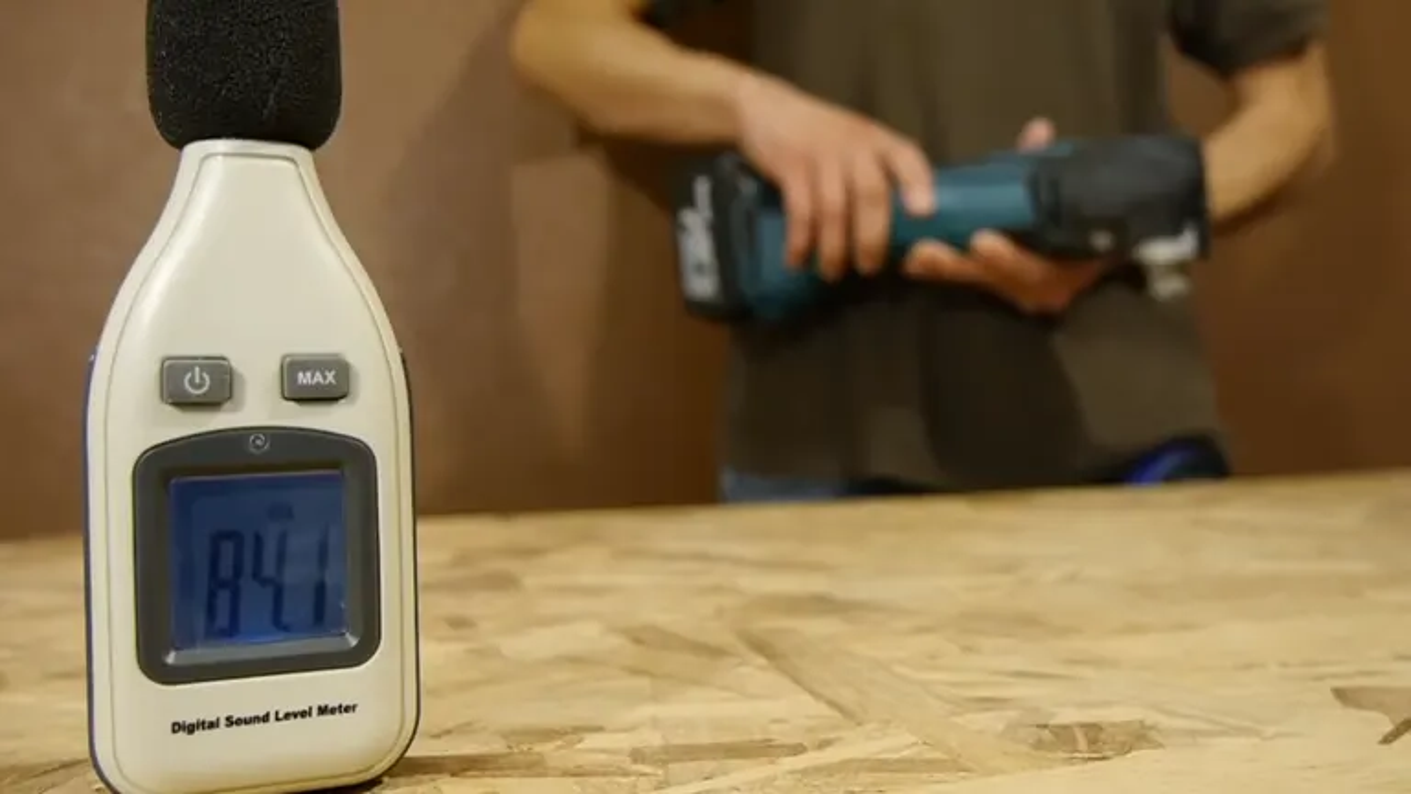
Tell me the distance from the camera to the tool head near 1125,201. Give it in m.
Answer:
1.33 metres
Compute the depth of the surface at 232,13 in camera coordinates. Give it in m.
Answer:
0.73 metres
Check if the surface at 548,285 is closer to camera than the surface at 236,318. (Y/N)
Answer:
N
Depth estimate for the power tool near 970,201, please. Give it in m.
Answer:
1.31 metres
